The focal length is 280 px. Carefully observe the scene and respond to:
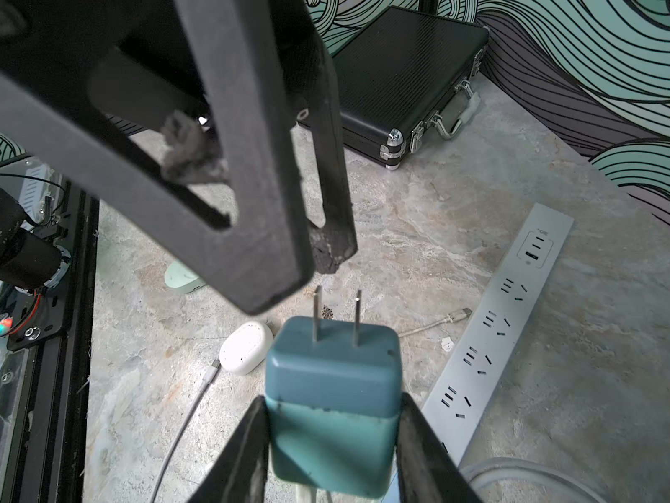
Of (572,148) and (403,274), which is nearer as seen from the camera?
(403,274)

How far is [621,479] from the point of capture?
252 millimetres

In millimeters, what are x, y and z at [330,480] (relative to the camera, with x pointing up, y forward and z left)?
(-66, 88, 2)

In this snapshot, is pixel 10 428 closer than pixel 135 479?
No

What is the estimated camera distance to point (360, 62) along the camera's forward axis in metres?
0.485

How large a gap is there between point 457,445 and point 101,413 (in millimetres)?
370

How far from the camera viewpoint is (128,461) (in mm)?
283

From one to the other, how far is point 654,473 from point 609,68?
0.425 meters

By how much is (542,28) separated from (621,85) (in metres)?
0.142

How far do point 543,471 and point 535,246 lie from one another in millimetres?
206

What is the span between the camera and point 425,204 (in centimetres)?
40.9

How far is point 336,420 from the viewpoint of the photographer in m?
0.083

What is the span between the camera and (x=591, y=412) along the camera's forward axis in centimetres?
27.6

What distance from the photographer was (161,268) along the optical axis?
39.3 centimetres

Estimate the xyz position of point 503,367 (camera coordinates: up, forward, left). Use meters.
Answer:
(-0.102, 0.274, -0.159)

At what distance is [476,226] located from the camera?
0.385 metres

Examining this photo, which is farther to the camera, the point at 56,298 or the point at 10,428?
the point at 56,298

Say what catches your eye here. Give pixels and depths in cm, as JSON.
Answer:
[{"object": "two-tone teal wall charger", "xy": [333, 362], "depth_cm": 8.2}]
